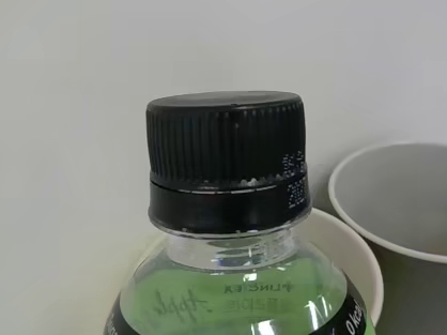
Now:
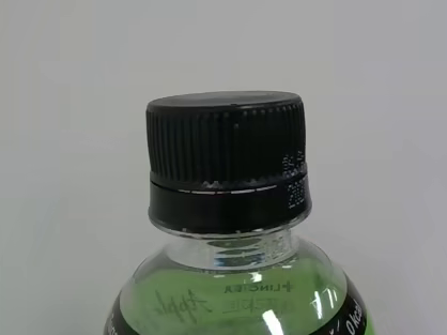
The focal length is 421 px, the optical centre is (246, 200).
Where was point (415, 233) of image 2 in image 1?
[405, 48]
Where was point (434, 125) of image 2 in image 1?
out of view
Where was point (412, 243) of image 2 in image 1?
[402, 56]
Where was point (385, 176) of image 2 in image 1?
out of view
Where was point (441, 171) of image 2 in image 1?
out of view
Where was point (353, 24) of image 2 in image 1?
out of view
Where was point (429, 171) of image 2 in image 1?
out of view
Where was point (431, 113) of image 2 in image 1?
out of view
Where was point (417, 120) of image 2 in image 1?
out of view
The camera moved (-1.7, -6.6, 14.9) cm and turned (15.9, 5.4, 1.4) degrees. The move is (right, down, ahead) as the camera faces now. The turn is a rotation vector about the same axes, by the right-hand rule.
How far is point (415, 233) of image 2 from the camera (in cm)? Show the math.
Same point in image 1: (405, 48)
Lens distortion: small
Without the rotation = (405, 48) rotated by (-15.9, -5.4, -1.4) degrees = (351, 170)
Disparity in x = 351 − 415 = -64 px
Pixels from centre = 351 − 246 = 105 px
Depth = (focal length × move right − pixels from centre × move ahead) / disparity = (421 × (-1.7) − 105 × 14.9) / (-64) = (-715.7 − 1564.5) / (-64) = -2280.2 / (-64) = 35.6 cm
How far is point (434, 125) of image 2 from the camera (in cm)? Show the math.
Same point in image 1: out of view, so can't triangulate
Depth ≈ 34.6 cm
